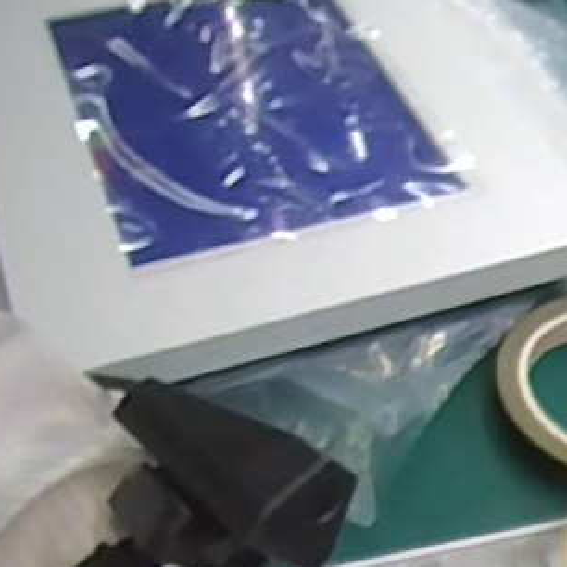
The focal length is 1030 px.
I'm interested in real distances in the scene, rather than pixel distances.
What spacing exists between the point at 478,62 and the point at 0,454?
1.237ft

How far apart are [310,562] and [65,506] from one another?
0.073 m

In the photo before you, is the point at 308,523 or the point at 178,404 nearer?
the point at 308,523

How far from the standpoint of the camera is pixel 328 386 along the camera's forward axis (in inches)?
15.23

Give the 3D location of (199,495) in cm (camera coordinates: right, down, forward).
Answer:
(-2.1, 5.4, 26.0)

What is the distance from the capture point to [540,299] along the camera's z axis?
44.4 centimetres

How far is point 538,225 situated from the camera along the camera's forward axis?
1.620ft

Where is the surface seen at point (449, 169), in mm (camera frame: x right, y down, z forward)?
(76, -52, 475)

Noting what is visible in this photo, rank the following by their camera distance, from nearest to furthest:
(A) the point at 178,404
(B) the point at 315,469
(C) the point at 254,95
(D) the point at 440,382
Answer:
(B) the point at 315,469 → (A) the point at 178,404 → (D) the point at 440,382 → (C) the point at 254,95

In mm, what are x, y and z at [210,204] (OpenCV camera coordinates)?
(-33, -35, 475)

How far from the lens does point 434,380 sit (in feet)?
1.330

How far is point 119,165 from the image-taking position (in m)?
0.495

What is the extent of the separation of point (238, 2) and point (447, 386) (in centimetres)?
29.0

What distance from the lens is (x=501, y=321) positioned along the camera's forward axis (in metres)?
0.435

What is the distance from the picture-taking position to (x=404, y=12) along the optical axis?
0.643 meters

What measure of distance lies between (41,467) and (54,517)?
1.4 centimetres

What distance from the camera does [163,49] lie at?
574 millimetres

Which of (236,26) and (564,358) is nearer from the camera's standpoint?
(564,358)

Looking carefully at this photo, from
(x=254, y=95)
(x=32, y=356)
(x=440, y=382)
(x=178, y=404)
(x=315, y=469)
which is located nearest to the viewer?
(x=315, y=469)

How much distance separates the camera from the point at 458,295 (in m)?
0.435

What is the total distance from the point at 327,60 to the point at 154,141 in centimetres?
11.0

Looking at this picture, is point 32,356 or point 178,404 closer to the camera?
point 178,404

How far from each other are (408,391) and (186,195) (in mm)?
151
